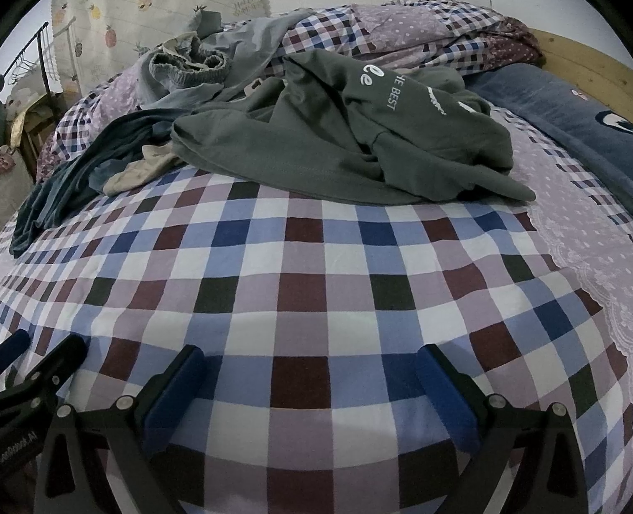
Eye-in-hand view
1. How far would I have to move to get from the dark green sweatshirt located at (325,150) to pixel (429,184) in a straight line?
Around 3.3 inches
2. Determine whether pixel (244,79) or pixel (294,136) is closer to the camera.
Pixel (294,136)
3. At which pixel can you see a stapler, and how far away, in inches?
I don't see the stapler anywhere in the frame.
